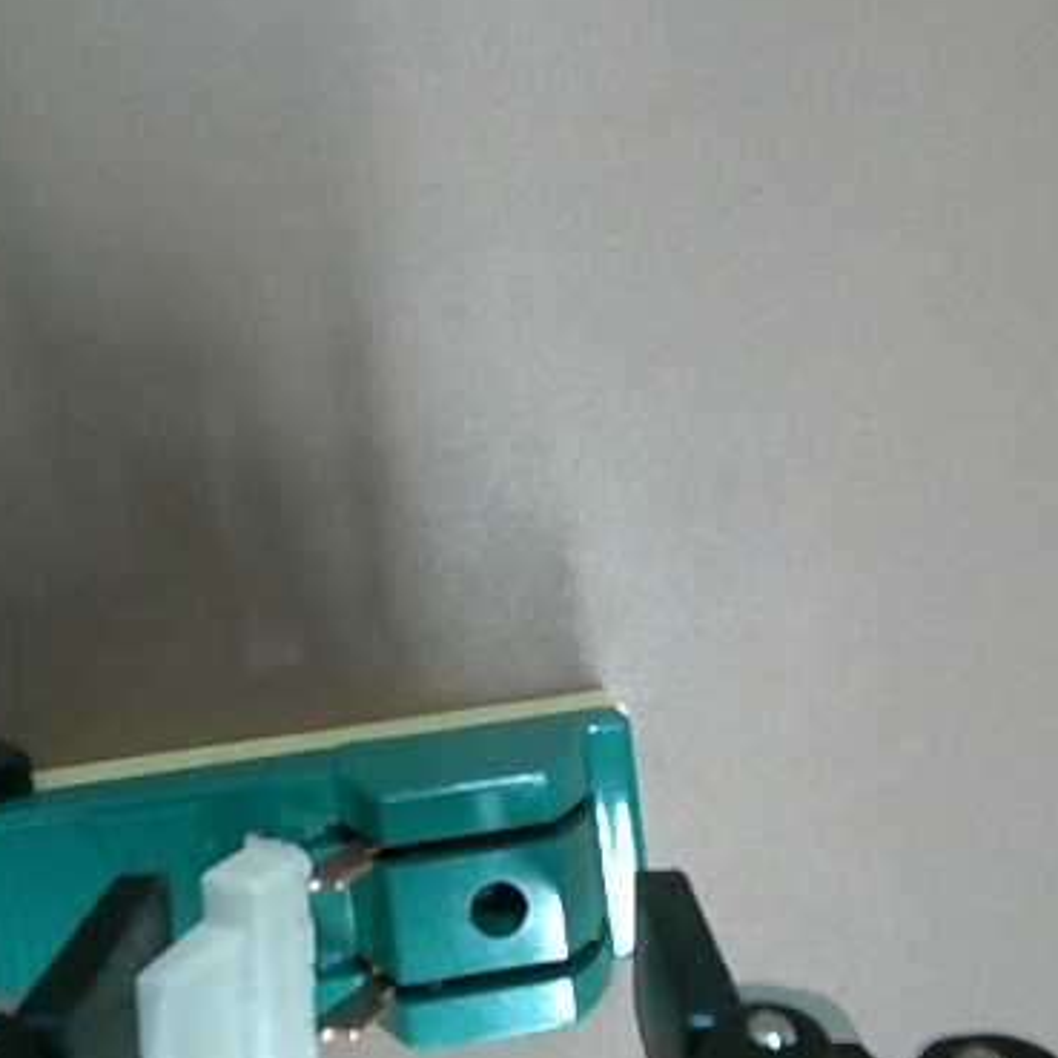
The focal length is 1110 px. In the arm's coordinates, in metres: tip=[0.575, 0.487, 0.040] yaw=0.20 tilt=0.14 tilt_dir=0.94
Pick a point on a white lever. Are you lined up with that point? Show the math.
White lever: pixel (239, 1030)
Going straight down, the gripper lands at: (397, 925)
Gap right in the image ≈ -0.021 m
Gap up in the image ≈ -0.001 m
Image right, in the arm's axes = (cos(yaw), sin(yaw)) = (cos(0.20), sin(0.20)) = (0.980, 0.199)
Image up, in the arm's axes = (-sin(yaw), cos(yaw)) = (-0.199, 0.980)
Move = gap right × image right + gap up × image up = -0.021 × (0.980, 0.199) + (-0.001) × (-0.199, 0.980) = (-0.020, -0.005) m
Goal = tip + move = (0.575, 0.487) + (-0.020, -0.005) = (0.555, 0.482) m
Length of the move = √((-0.020)² + (-0.005)²) = 0.021 m
Lined up (within 0.02 m)? 0.021 ≥ 0.02, so no
